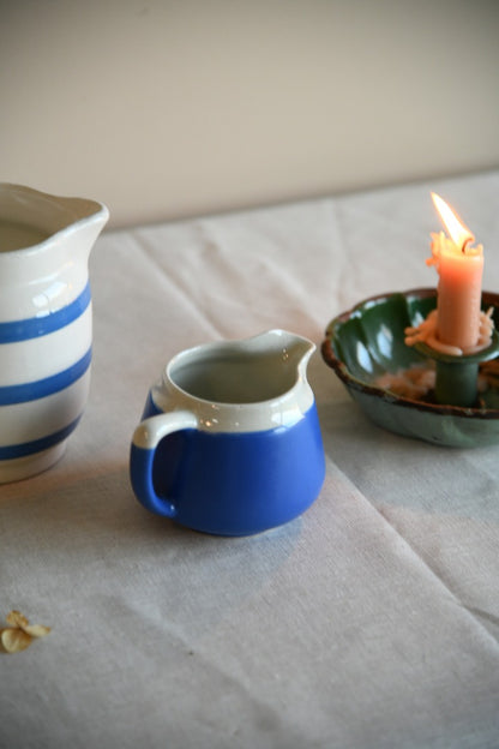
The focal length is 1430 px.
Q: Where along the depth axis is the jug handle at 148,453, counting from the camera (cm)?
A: The jug handle at 148,453 has a depth from the camera of 60.9 centimeters.
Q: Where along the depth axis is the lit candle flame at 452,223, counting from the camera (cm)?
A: The lit candle flame at 452,223 has a depth from the camera of 69.8 centimeters.
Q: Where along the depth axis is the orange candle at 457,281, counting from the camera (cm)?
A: The orange candle at 457,281 has a depth from the camera of 68.9 centimeters.
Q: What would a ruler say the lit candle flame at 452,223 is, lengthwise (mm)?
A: Judging from the image, the lit candle flame at 452,223 is about 30 millimeters long.
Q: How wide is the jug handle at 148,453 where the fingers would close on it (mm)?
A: To fit around the jug handle at 148,453, the fingers should spread 10 millimeters.
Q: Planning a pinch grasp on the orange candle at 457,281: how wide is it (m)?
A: To grasp the orange candle at 457,281, the gripper must open about 0.021 meters.
